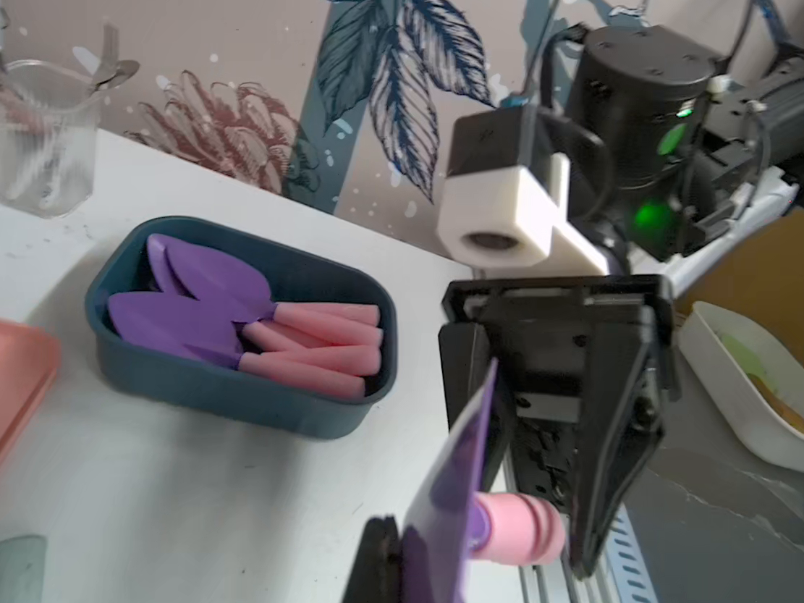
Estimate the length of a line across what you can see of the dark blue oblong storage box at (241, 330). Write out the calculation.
Physical size ≈ 16.7 cm
Opposite edges: (220, 415), (265, 239)
Size in the image = √((265 - 220)² + (415 - 239)²) = 182 px
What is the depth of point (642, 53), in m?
0.23
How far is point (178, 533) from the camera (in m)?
0.32
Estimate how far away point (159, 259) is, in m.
0.43
